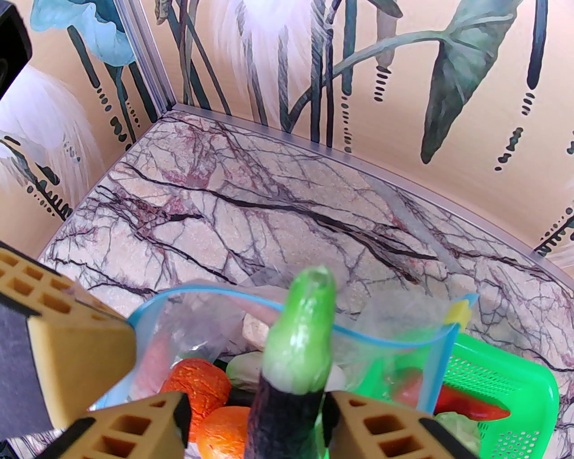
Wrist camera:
**To slide the red chili seen at (467,408) away from the centre of the photo, which side of it should you push on, left or right?**
left

**After trading the spots of the dark purple eggplant seen at (287,404) and the red chili seen at (467,408), which way would the dark purple eggplant seen at (287,404) have moved in the picture, right or left?**
right

**Pulled directly away from the camera, would the dark purple eggplant seen at (287,404) lead the way ahead of the red chili seen at (467,408)?**
no

